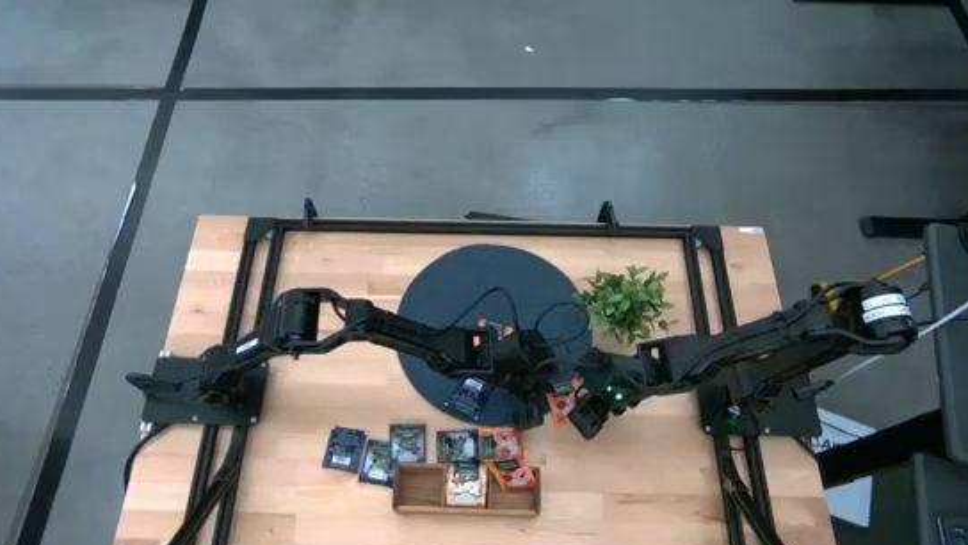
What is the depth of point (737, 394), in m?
0.92
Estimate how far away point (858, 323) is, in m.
0.71
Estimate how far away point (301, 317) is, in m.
0.75
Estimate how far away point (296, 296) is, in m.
0.76
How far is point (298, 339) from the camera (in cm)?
74.8
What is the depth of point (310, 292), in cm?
77.5
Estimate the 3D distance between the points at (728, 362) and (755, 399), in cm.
17.1
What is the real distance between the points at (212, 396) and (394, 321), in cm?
36.0
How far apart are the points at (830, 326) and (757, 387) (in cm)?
22.3
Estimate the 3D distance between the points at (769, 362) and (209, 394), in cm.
88.6
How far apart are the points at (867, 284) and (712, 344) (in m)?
0.20
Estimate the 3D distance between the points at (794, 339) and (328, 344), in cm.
59.7
